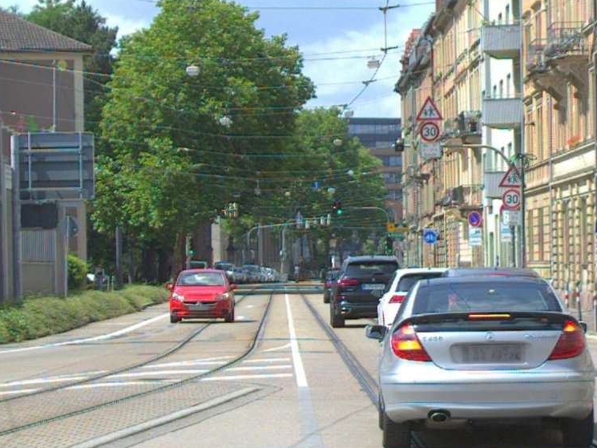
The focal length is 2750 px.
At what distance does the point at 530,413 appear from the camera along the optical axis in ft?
69.2

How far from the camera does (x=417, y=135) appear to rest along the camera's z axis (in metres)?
79.9

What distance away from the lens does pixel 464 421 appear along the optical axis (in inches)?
833

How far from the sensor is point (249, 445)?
2215cm

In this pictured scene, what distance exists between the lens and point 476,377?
21.0m

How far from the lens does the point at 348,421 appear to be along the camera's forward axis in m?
25.5

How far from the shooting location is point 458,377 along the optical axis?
2108cm

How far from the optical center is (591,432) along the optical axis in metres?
21.4

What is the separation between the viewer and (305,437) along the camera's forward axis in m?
23.2
